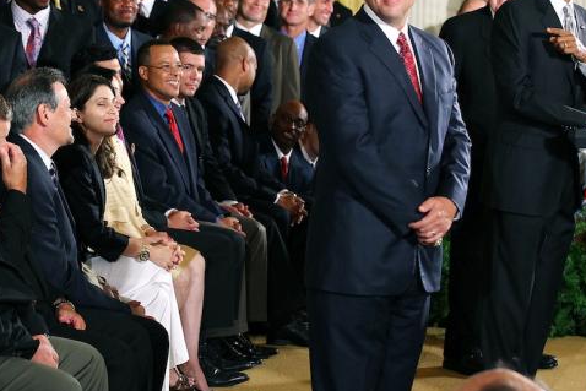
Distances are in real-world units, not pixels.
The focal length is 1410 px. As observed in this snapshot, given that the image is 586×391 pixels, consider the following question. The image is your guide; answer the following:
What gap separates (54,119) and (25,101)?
0.12 metres

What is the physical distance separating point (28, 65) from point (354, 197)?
9.49 ft

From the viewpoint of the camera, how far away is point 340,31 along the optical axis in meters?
4.07

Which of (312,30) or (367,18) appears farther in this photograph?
(312,30)

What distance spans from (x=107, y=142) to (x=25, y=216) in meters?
1.18

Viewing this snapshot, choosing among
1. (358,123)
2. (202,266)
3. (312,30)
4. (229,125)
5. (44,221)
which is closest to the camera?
(358,123)

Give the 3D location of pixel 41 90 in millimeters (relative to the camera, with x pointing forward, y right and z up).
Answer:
(4887, -875, 366)

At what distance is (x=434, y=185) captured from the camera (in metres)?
4.12

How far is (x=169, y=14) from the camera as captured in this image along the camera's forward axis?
727cm

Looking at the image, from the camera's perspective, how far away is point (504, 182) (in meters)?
5.07

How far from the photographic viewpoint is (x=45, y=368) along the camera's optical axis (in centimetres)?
410

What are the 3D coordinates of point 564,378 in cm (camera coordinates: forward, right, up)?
(617, 118, -79)

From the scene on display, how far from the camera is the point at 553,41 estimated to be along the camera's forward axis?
4.89m

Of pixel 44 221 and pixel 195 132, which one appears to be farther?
pixel 195 132

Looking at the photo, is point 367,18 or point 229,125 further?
point 229,125

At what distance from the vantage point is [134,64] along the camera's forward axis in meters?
7.13

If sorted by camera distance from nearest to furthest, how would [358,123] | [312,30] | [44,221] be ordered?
[358,123]
[44,221]
[312,30]

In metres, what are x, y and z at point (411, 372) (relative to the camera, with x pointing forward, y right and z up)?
(4.22, 0.35, -0.53)

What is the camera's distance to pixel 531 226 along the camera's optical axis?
508 cm

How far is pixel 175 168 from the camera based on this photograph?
6384 mm

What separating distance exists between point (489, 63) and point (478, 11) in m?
0.24

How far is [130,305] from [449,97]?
168 cm

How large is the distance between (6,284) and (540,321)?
6.54ft
